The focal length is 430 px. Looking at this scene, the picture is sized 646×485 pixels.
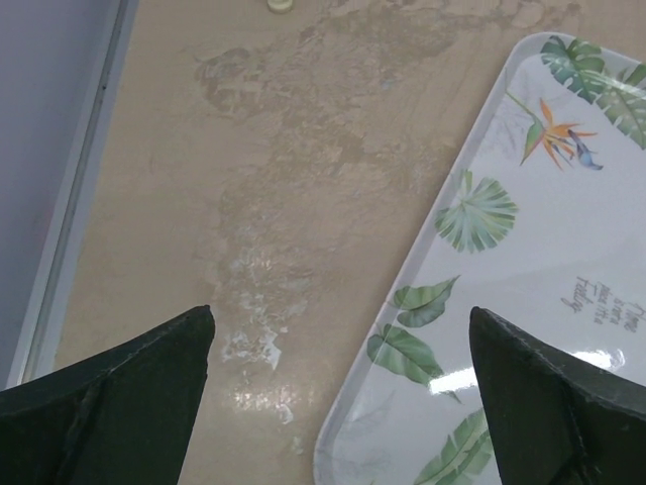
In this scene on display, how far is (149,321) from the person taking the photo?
33.1cm

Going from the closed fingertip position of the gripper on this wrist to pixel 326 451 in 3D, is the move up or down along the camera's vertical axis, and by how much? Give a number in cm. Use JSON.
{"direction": "down", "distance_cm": 10.9}

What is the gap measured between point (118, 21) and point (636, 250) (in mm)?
536

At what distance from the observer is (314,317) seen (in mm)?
322

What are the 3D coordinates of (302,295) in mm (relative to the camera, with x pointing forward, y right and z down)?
(329, -15, 40)

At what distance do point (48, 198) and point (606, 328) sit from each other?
0.467 m

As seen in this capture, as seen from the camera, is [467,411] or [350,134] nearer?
[467,411]

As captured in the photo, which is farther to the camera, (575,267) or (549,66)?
(549,66)

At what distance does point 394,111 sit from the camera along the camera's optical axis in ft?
1.268

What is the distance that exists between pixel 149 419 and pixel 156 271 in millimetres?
255

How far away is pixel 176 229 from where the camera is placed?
0.358m

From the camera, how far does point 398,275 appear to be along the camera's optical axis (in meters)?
0.310

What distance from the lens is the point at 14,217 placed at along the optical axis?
14.71 inches

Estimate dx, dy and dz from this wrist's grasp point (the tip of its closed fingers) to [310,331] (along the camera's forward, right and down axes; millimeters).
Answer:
(170, -15, 39)

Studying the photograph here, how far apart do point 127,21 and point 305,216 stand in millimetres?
295

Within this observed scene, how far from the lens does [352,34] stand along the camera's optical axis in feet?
1.394

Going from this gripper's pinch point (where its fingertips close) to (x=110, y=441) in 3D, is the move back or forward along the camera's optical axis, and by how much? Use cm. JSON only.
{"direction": "back", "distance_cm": 5.8}

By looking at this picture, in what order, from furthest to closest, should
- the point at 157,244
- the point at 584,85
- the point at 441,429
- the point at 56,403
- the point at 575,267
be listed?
the point at 584,85, the point at 157,244, the point at 575,267, the point at 441,429, the point at 56,403

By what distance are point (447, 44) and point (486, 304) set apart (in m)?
0.259

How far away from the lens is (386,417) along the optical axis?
0.287m

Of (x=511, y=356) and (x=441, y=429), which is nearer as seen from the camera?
(x=511, y=356)

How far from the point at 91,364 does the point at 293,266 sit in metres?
0.240

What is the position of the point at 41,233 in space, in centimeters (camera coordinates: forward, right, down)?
(39.1, -23.9, -0.7)

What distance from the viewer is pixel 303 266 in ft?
1.108

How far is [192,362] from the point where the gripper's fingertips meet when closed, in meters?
0.049

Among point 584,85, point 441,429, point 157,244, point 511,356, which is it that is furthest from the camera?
point 584,85

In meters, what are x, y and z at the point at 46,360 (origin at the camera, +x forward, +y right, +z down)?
(0.329, -0.198, 0.085)
